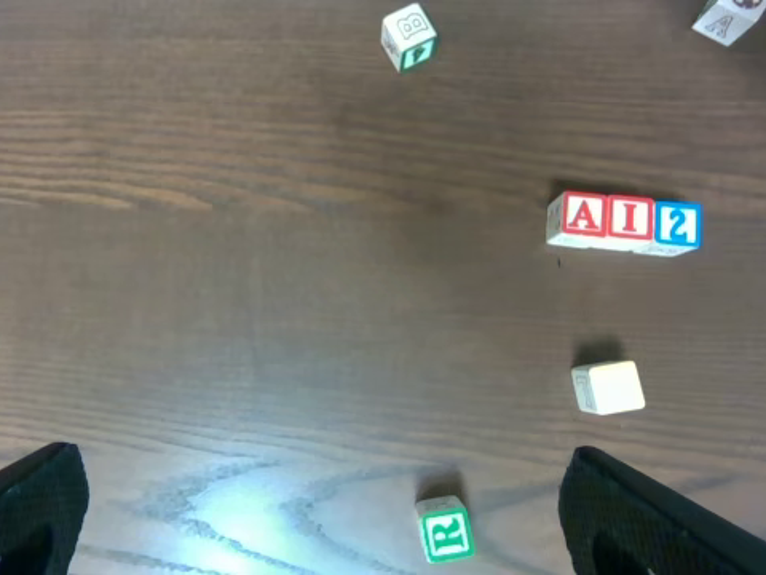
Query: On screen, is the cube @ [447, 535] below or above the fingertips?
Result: The cube @ [447, 535] appears below the fingertips in the photo.
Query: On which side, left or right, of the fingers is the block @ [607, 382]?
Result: The block @ [607, 382]? right.
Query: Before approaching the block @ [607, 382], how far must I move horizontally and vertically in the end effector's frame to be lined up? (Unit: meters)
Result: Shift 0.184m right and 0.126m down.
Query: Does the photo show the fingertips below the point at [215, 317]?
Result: Yes.
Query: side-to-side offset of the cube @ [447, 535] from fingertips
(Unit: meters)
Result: Approximately 0.080m right.
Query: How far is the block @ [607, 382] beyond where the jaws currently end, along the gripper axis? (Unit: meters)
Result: About 0.198m.
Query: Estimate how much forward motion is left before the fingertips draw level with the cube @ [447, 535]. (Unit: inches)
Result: Something like 5.8in.
